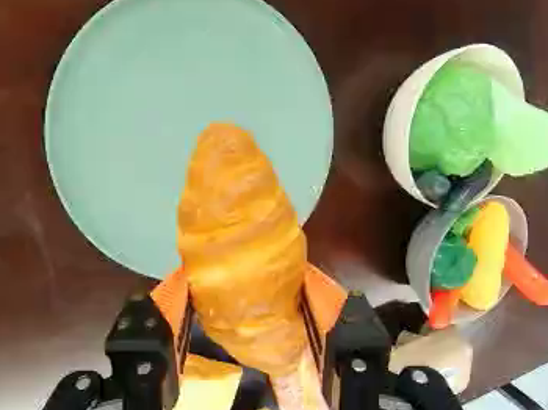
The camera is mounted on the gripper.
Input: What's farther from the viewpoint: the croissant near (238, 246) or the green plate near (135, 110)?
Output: the green plate
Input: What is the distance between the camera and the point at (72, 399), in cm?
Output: roughly 10.9 cm
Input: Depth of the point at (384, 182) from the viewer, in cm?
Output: roughly 44.8 cm
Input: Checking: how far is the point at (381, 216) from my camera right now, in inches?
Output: roughly 18.1 in
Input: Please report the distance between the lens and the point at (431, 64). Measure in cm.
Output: roughly 36.9 cm
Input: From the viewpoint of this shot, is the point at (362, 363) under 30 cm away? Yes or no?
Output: yes
